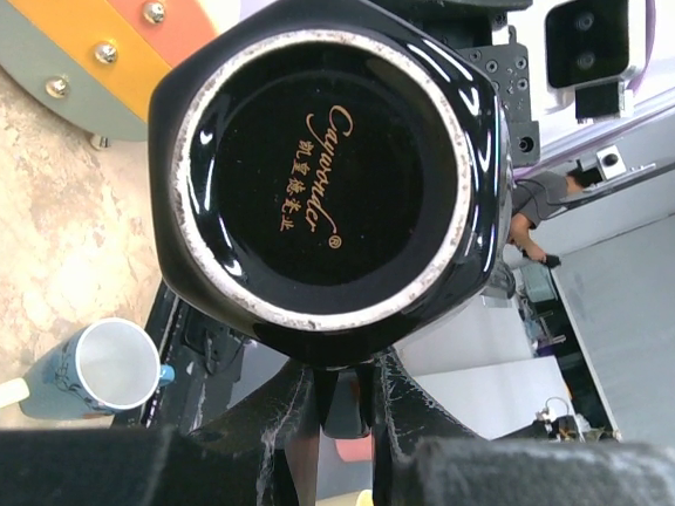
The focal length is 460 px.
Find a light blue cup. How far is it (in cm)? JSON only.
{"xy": [104, 370], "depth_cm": 43.0}
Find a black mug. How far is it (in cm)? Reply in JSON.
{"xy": [331, 170], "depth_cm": 9.9}
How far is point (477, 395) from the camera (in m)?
2.422
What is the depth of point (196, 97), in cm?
8.8
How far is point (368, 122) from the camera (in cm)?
9.6
